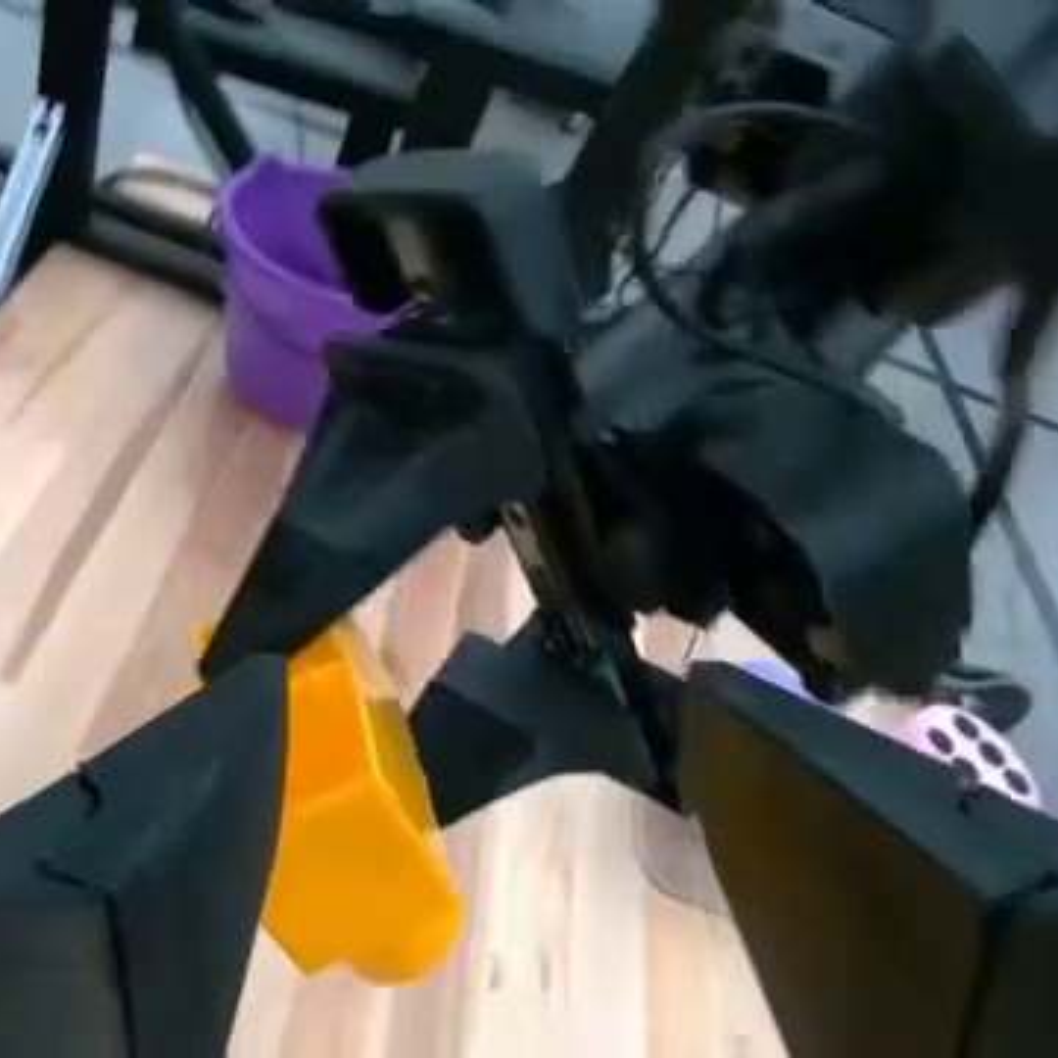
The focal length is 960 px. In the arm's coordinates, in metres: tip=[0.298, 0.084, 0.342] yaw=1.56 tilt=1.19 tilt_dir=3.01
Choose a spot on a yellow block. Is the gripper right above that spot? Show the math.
Yellow block: pixel (348, 809)
Spot straight below the gripper: (322, 970)
Error right in the picture ≈ -0.003 m
Error up in the picture ≈ 0.014 m
Picture right, in the arm's axes = (cos(yaw), sin(yaw)) = (cos(1.56), sin(1.56)) = (0.011, 1.000)
Picture up, in the arm's axes = (-sin(yaw), cos(yaw)) = (-1.000, 0.011)
Move = error right × picture right + error up × picture up = -0.003 × (0.011, 1.000) + 0.014 × (-1.000, 0.011) = (-0.014, -0.003) m
Target = tip + move = (0.298, 0.084) + (-0.014, -0.003) = (0.284, 0.081) m
Distance to move = √((-0.014)² + (-0.003)²) = 0.014 m
Lined up (within 0.02 m)? 0.014 < 0.02, so yes
